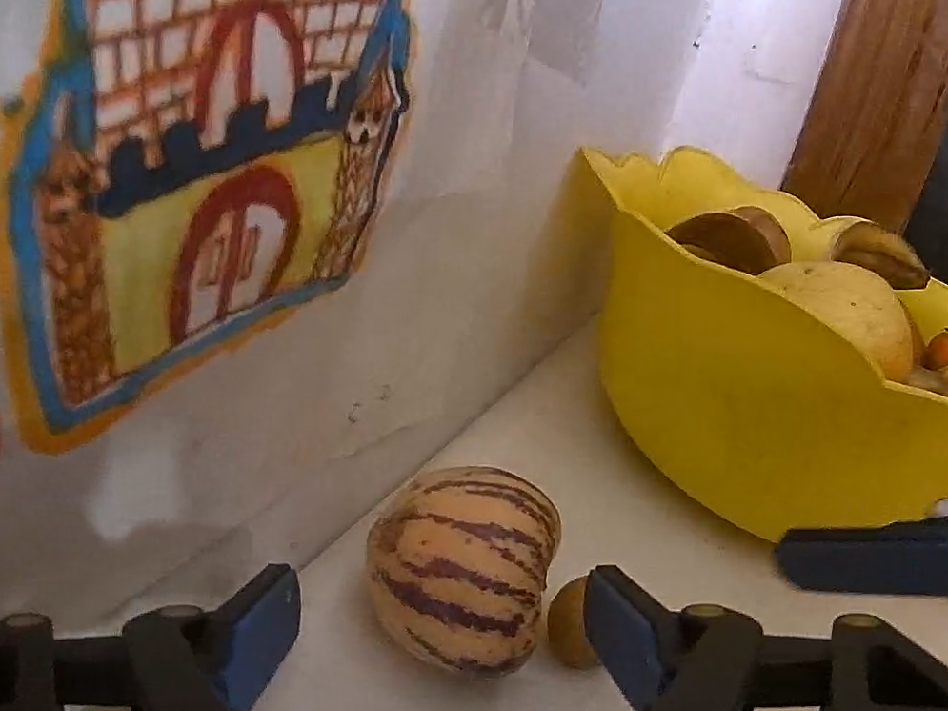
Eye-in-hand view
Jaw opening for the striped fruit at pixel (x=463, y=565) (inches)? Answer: 1.6
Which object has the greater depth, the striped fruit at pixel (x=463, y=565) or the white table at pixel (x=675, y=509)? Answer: white table
